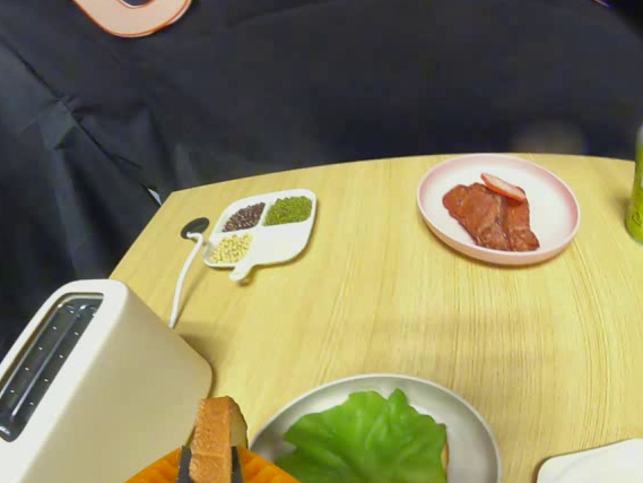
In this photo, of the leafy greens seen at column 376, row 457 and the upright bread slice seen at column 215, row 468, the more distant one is the leafy greens.
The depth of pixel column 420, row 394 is 10.4 inches.
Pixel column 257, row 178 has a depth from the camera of 26.6 inches.
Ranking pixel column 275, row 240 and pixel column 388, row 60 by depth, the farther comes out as pixel column 388, row 60.
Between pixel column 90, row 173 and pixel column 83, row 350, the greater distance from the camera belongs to pixel column 90, row 173.
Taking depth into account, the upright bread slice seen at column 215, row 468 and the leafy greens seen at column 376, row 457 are 6.9 inches apart.
